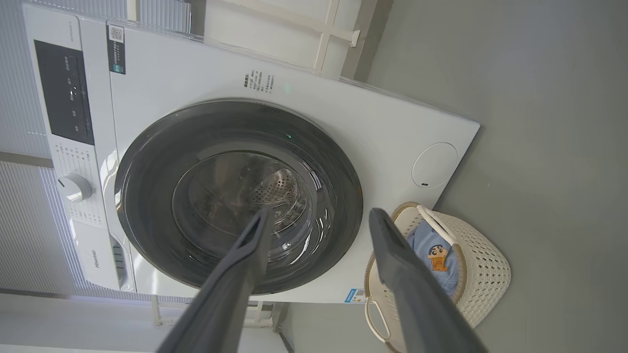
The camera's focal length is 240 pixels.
[INFO] camera range to the control knob: 419 millimetres
[INFO] the control knob - width: 54 millimetres
